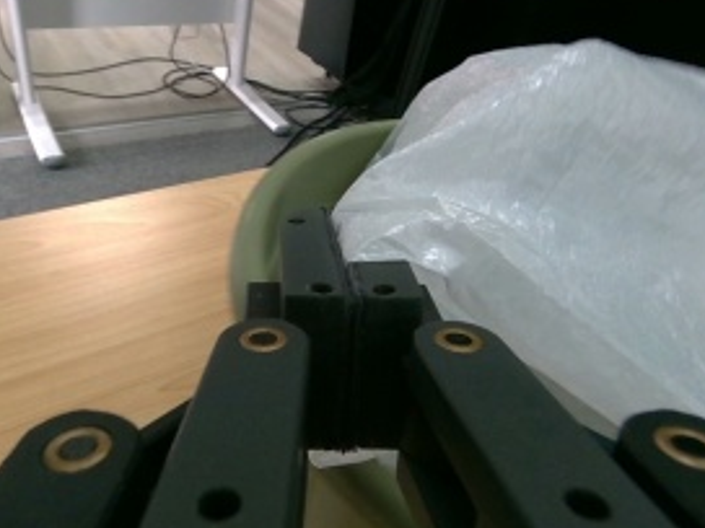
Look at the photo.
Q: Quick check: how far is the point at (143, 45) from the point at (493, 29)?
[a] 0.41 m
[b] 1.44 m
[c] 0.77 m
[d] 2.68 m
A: [b] 1.44 m
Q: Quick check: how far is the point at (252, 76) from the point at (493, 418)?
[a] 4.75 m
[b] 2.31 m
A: [b] 2.31 m
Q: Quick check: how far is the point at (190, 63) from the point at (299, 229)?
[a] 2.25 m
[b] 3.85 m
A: [a] 2.25 m
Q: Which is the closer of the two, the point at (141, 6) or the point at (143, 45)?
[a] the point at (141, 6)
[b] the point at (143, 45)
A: [a] the point at (141, 6)
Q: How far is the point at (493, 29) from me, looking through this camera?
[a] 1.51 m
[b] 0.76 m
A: [a] 1.51 m
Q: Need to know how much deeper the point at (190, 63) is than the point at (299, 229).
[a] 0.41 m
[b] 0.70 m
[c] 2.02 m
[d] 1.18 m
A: [c] 2.02 m
